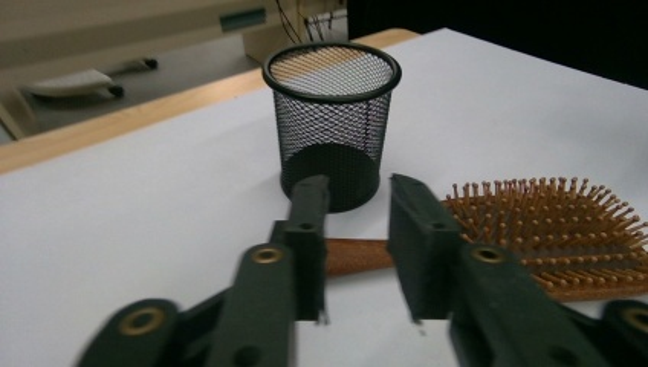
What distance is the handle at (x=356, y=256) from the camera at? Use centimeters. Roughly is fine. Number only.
21

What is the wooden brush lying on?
The brush is lying on a white surface on top of the table.

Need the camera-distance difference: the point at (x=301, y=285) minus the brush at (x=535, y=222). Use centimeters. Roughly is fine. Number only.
-13

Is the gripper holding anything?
No, its jaws look open and empty.

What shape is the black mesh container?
It is a round cup that narrows slightly toward the bottom.

